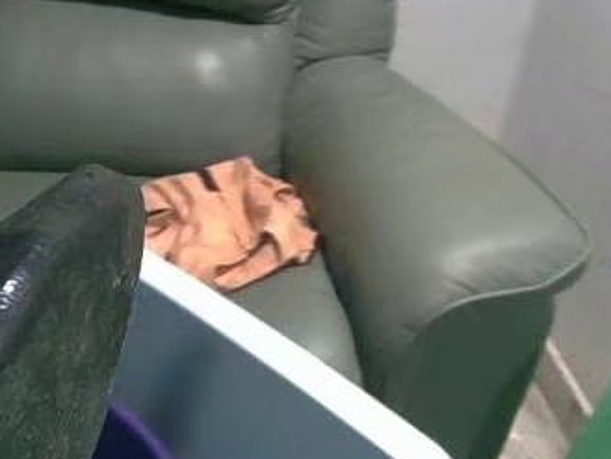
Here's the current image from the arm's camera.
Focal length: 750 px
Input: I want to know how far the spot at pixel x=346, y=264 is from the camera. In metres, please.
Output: 0.856 metres
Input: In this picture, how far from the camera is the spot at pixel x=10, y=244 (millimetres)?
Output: 73 millimetres
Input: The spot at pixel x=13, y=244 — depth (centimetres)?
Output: 7.3 centimetres
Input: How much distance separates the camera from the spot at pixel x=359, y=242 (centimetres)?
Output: 84.9 centimetres
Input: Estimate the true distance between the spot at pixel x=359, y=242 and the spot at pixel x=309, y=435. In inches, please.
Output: 16.4 inches
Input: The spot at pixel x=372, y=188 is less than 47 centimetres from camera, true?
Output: No
